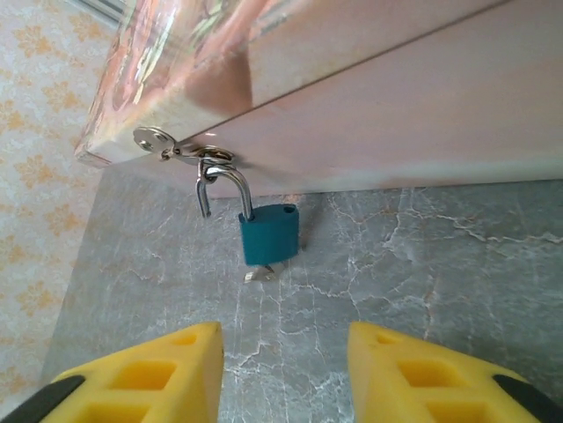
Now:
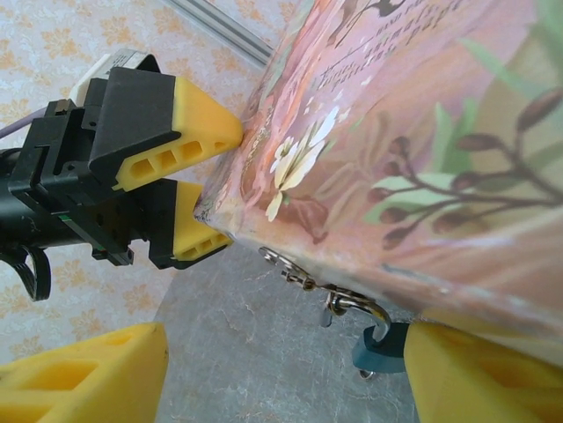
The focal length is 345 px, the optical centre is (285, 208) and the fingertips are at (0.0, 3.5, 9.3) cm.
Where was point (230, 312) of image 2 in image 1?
[139, 267]
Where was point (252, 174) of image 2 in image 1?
[121, 90]
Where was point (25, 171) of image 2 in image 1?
out of view
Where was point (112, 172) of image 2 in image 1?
out of view
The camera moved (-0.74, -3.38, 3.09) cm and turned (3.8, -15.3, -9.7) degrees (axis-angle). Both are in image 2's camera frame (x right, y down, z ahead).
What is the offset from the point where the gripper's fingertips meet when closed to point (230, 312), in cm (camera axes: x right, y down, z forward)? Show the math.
In image 1: (139, 267)
Lens distortion: small
Corrected for the turn = (139, 267) rotated by (-3.8, 15.3, 9.7) degrees = (228, 269)
Disparity in y = 269 - 312 = -43 px
Pixels from centre = 269 - 208 = 61 px
Depth = (focal length · move down - pixels from centre · move ahead) / disparity = (345 · (-3.38) - 61 · 3.09) / (-43) = (-1166.1 - 188.49) / (-43) = -1354.59 / (-43) = 31.5 cm
Right of the camera = (x - centre x) · depth / focal length = (230 - 285) · 31.5 / 345 = -5.0 cm
Down from the camera = (y - centre y) · depth / focal length = (312 - 208) · 31.5 / 345 = 9.5 cm
Offset = (right, down, depth) - fingertips = (-5.0, 9.5, 31.5) - (0.0, 3.5, 9.3) = (-5.0, 6.0, 22.2) cm
Would the fingertips close on that exact spot? no
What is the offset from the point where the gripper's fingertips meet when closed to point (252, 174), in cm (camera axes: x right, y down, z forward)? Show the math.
In image 1: (121, 90)
Lens distortion: small
Corrected for the turn = (121, 90) rotated by (-3.8, 15.3, 9.7) degrees = (243, 107)
Disparity in y = 107 - 174 = -67 px
Pixels from centre = 107 - 208 = -101 px
Depth = (focal length · move down - pixels from centre · move ahead) / disparity = (345 · (-3.38) - (-101) · 3.09) / (-67) = (-1166.1 - (-312.09)) / (-67) = -854.01 / (-67) = 12.7 cm
Right of the camera = (x - centre x) · depth / focal length = (252 - 285) · 12.7 / 345 = -1.2 cm
Down from the camera = (y - centre y) · depth / focal length = (174 - 208) · 12.7 / 345 = -1.3 cm
Offset = (right, down, depth) - fingertips = (-1.2, -1.3, 12.7) - (0.0, 3.5, 9.3) = (-1.2, -4.8, 3.4) cm
Would the fingertips close on that exact spot? no
